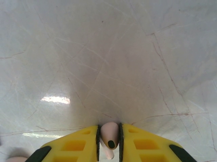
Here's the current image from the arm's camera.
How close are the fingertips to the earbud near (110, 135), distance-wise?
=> 1.0cm
